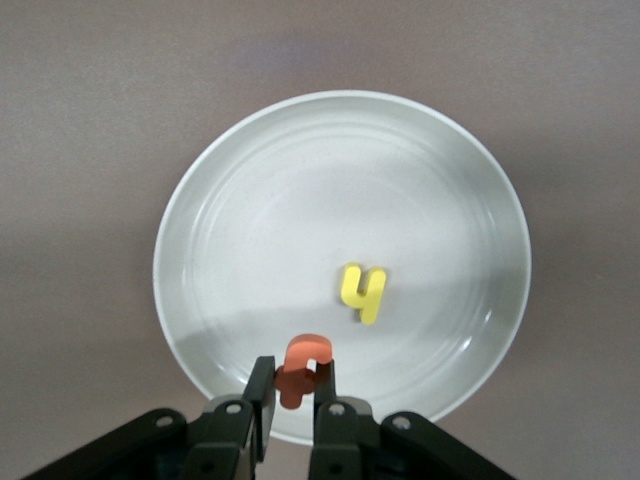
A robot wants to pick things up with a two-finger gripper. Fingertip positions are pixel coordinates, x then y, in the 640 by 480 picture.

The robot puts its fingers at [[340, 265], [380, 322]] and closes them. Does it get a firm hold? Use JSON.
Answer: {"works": false, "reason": "slips"}

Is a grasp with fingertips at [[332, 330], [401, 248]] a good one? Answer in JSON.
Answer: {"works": true}

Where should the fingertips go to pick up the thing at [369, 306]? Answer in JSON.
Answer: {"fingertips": [[320, 294], [405, 289]]}

